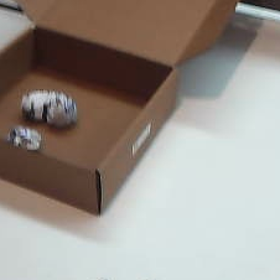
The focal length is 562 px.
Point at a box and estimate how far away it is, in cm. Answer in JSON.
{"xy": [127, 154], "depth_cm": 58.2}
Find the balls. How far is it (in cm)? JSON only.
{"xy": [25, 137], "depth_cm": 60.1}
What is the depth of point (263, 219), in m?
0.568
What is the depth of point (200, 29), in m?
0.706
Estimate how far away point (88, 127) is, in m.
0.655
